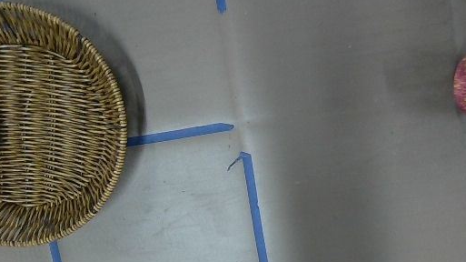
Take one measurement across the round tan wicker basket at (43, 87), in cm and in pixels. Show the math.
True span ≈ 23.5 cm
Edges: (47, 13), (47, 242)
Span in pixels = 242 − 13 = 229 px
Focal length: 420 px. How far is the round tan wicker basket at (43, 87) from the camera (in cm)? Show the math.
Depth = focal length × true span ÷ span in pixels = 420 × 23.5 ÷ 229 = 43.1 cm
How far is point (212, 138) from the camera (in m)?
0.462
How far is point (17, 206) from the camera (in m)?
0.471
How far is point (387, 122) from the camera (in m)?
0.455
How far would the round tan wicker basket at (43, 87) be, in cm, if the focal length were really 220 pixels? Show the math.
Depth = focal length × true span ÷ span in pixels = 220 × 23.5 ÷ 229 = 22.6 cm
